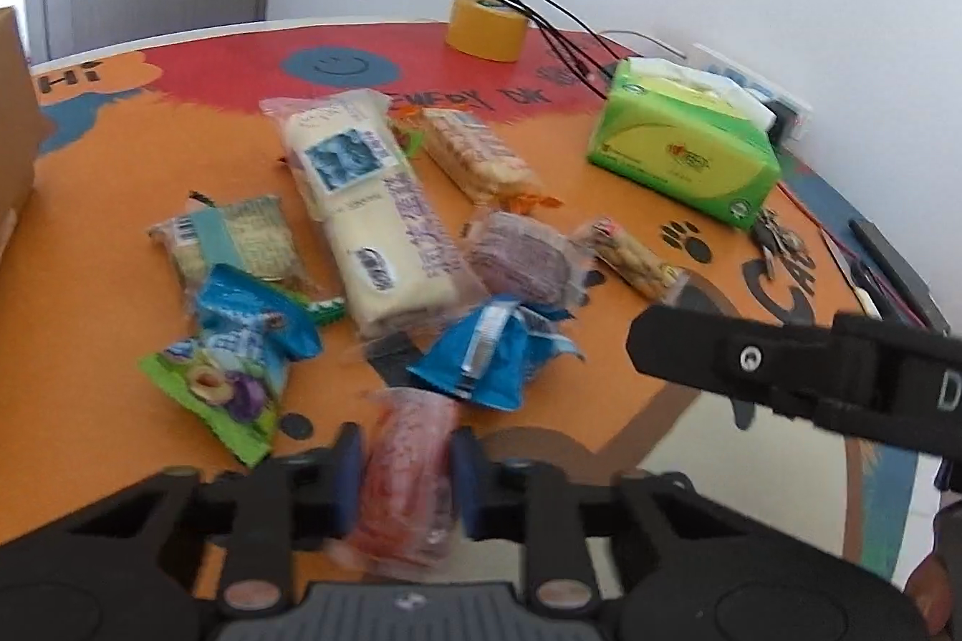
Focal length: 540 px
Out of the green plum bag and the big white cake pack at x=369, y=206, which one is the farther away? The big white cake pack.
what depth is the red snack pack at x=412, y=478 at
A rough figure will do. 131 mm.
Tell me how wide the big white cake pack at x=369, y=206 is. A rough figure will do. 44 mm.
